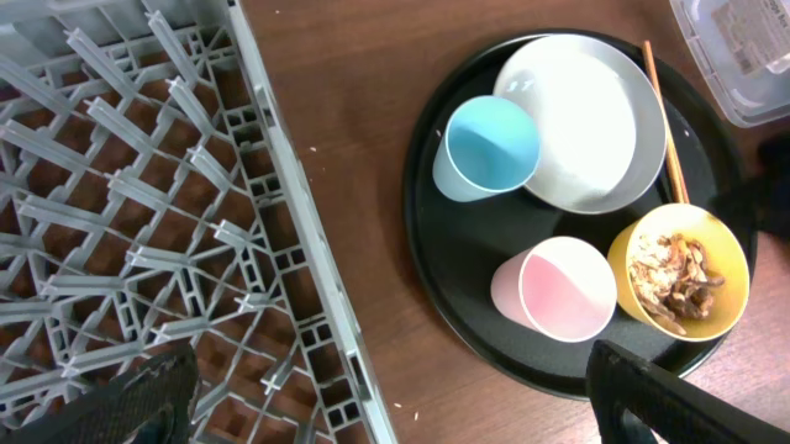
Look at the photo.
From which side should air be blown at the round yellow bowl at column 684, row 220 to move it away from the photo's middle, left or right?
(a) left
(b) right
a
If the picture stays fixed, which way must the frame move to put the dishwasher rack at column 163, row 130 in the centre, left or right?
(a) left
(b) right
a
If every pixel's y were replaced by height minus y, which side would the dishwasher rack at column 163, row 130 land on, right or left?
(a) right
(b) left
b
